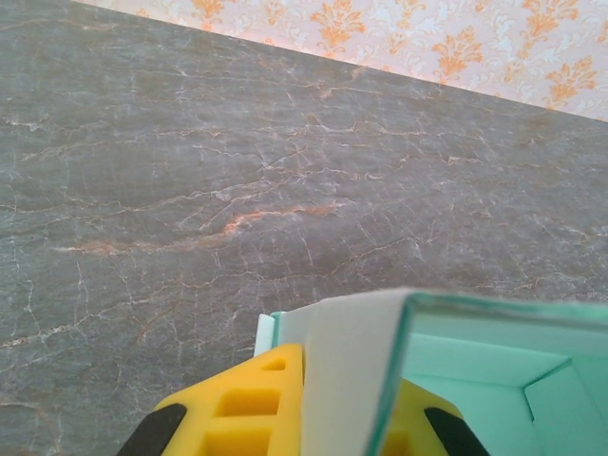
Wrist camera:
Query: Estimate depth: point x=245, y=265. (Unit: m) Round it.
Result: The camera is 0.22 m from point x=245, y=265.
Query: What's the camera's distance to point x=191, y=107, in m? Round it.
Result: Depth: 0.32 m.
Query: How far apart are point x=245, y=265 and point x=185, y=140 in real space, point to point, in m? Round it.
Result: Approximately 0.12 m.
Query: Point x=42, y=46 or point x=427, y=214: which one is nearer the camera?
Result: point x=427, y=214
